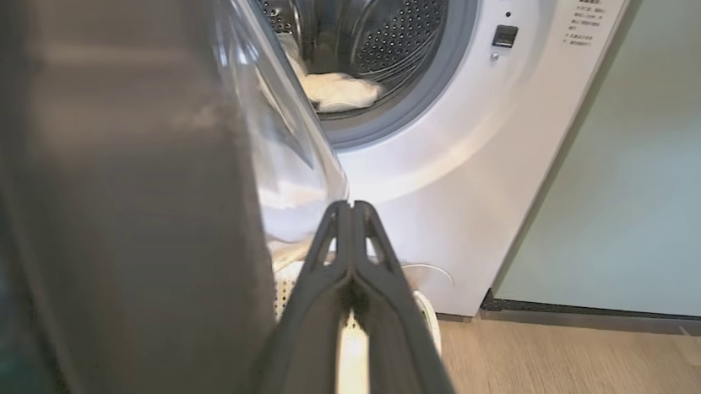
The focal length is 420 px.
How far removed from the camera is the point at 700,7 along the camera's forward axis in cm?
35.6

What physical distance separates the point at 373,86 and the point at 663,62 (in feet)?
1.036

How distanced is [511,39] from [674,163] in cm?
26.1

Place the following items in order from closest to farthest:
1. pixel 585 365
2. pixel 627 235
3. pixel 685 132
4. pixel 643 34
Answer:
pixel 643 34 < pixel 685 132 < pixel 627 235 < pixel 585 365

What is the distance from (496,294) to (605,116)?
0.328 meters

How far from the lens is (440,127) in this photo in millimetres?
479

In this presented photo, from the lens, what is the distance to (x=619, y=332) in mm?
741

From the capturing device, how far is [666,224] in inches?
21.47

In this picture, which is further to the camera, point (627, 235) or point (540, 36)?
point (627, 235)

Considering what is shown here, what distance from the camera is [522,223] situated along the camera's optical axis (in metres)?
0.563

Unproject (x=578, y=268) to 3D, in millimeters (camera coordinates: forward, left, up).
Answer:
(609, -331, -104)

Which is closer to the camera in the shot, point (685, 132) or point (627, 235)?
point (685, 132)

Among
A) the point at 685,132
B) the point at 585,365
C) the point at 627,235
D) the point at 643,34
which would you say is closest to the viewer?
the point at 643,34

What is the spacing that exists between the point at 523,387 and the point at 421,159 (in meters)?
0.400

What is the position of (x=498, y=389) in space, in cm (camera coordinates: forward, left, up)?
(64.2, -22.0, -28.5)

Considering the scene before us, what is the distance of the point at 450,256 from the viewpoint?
0.604 metres

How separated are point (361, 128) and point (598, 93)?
0.258 meters

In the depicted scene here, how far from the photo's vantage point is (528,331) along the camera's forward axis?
0.723 metres

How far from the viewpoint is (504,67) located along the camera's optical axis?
16.69 inches

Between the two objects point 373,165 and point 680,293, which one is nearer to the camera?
point 373,165

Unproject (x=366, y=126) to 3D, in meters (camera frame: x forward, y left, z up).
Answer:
(0.488, -0.018, 0.084)

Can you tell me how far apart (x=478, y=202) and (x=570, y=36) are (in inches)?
8.90

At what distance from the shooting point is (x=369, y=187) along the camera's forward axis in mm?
545
